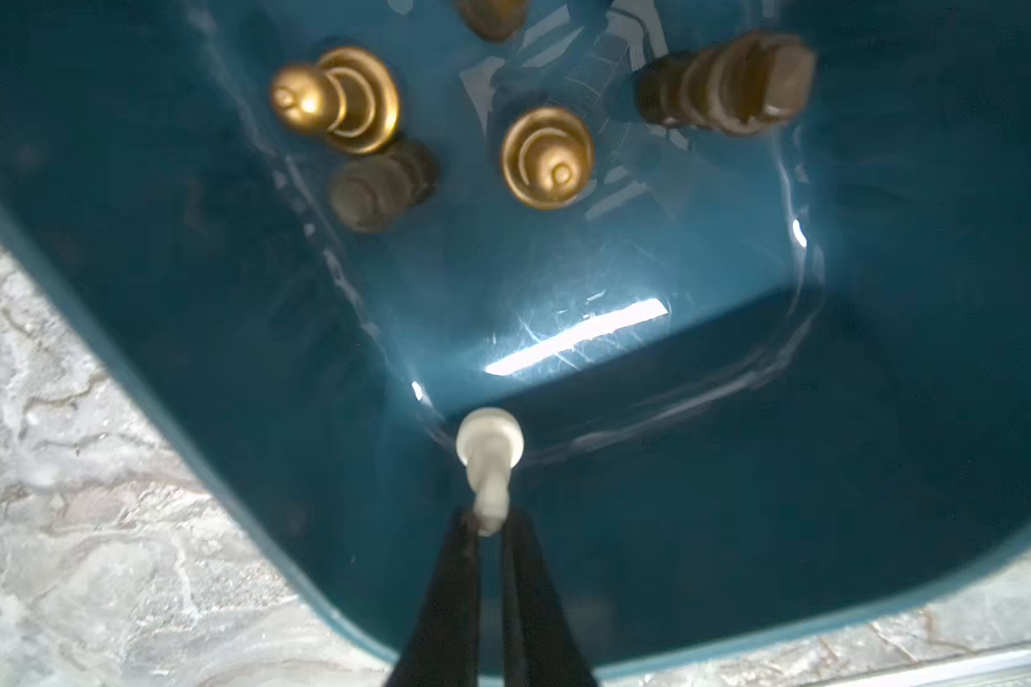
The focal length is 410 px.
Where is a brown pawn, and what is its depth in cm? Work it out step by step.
Pixel: (739, 87)
Opposite edges: (716, 46), (742, 135)
Size in the image = √((742 − 716)² + (135 − 46)²) = 93 px
Actual size ≈ 1.6 cm
Depth = focal length × actual size / size in the image = 410 × 1.6 / 93 = 7.1 cm
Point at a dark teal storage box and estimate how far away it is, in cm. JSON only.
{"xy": [800, 451], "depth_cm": 11.1}
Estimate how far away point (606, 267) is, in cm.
12.7
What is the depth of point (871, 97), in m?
0.09
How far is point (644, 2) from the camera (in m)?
0.10
